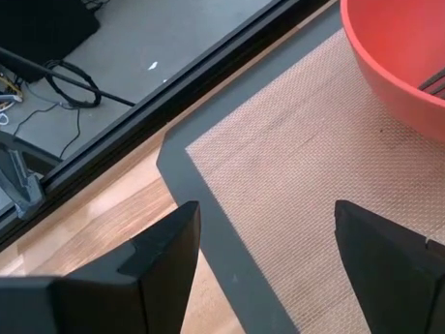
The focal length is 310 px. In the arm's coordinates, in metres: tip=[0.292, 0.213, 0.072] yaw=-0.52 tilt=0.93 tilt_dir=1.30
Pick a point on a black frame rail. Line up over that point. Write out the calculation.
Black frame rail: at (221, 53)
Going straight down, the gripper lands at: (306, 267)
Gap right in the picture ≈ -0.046 m
Gap up in the picture ≈ 0.164 m
Picture right, in the arm's axes = (cos(yaw), sin(yaw)) = (cos(-0.52), sin(-0.52)) = (0.868, -0.497)
Picture up, in the arm's axes = (-sin(yaw), cos(yaw)) = (0.497, 0.868)
Move = gap right × picture right + gap up × picture up = -0.046 × (0.868, -0.497) + 0.164 × (0.497, 0.868) = (0.042, 0.165) m
Target = tip + move = (0.292, 0.213) + (0.042, 0.165) = (0.334, 0.378) m
Length of the move = √(0.042² + 0.165²) = 0.170 m
Lined up already (within 0.02 m)? 0.170 ≥ 0.02, so no
